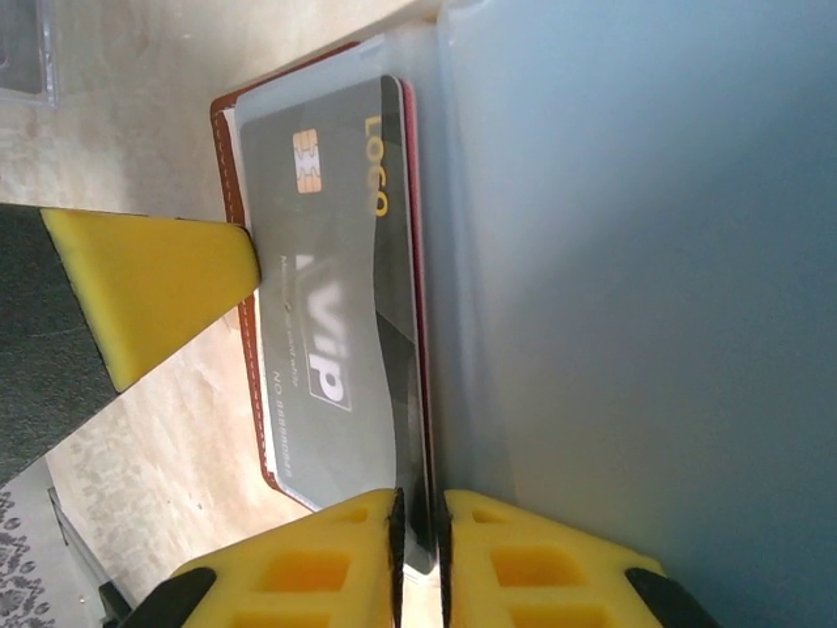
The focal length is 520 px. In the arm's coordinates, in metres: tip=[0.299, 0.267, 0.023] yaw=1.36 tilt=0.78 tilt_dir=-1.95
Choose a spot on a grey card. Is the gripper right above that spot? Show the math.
Grey card: at (340, 315)
Spot straight below the gripper: (428, 509)
Offset right in the image ≈ -0.026 m
Offset up in the image ≈ 0.031 m
Image right, in the arm's axes = (cos(yaw), sin(yaw)) = (cos(1.36), sin(1.36)) = (0.209, 0.978)
Image up, in the arm's axes = (-sin(yaw), cos(yaw)) = (-0.978, 0.209)
Move = offset right · image right + offset up · image up = -0.026 · (0.209, 0.978) + 0.031 · (-0.978, 0.209) = (-0.036, -0.019) m
New position = tip + move = (0.299, 0.267) + (-0.036, -0.019) = (0.263, 0.248) m
Length of the move = √((-0.036)² + (-0.019)²) = 0.041 m
Lined up (within 0.02 m)? 0.041 ≥ 0.02, so no
